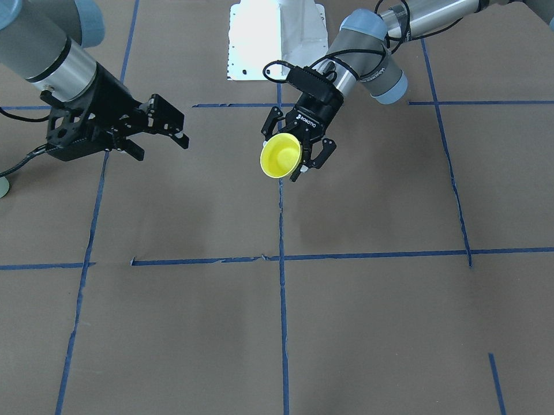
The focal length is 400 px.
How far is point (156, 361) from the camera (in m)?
0.75
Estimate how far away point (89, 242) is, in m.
0.83
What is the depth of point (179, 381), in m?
0.73
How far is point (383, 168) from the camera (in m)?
0.94
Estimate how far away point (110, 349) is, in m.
0.75
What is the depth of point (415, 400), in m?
0.73
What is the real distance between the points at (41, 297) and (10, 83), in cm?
57.0
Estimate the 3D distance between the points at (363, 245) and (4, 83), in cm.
95.8
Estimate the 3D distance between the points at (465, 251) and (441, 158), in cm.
23.9
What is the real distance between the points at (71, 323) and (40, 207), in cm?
26.9
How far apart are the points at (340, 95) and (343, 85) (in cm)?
2.0
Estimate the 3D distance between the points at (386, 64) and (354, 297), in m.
0.46
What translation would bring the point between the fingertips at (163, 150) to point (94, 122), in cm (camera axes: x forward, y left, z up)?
-12.6, 4.7, 1.8
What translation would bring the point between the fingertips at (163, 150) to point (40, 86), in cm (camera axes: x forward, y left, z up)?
-18.4, 8.2, 4.9
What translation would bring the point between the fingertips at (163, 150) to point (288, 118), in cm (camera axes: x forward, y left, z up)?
8.0, -20.5, 7.2
